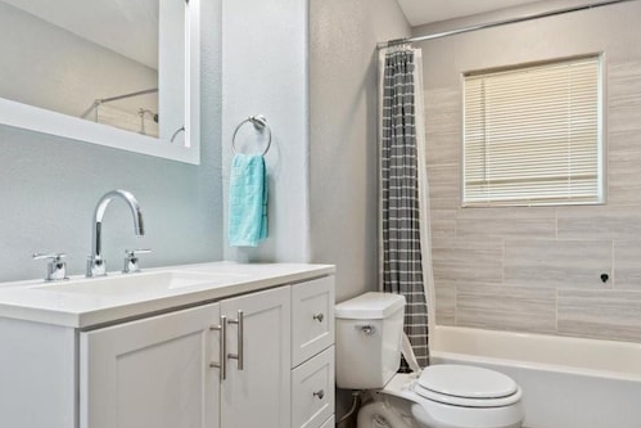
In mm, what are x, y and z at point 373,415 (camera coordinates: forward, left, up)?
(1955, -246, -941)

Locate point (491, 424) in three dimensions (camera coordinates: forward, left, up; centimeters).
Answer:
(158, -65, -80)

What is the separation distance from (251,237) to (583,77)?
2.32 metres

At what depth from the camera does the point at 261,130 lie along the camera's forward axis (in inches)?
71.7

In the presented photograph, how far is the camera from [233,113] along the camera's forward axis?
189 centimetres

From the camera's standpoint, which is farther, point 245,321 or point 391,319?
point 391,319

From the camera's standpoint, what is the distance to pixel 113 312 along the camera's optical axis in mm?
731

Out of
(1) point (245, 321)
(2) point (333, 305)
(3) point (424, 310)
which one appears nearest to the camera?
(1) point (245, 321)

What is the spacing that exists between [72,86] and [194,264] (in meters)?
0.74

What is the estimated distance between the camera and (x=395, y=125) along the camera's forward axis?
234cm

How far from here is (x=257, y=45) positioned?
6.06 feet

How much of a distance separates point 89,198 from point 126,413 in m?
0.78

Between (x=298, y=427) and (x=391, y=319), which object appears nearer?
(x=298, y=427)

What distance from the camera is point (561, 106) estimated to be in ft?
8.89

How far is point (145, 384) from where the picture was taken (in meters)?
0.79

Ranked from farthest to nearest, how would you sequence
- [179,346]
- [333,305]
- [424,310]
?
[424,310] → [333,305] → [179,346]

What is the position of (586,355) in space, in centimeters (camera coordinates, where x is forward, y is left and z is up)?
(247, -158, -84)

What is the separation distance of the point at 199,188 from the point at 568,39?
7.96 ft

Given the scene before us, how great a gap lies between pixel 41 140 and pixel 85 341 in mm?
770

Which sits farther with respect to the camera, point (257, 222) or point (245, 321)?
point (257, 222)

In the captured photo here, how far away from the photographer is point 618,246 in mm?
2499

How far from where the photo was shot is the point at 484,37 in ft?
9.48

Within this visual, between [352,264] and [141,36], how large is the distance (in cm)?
130
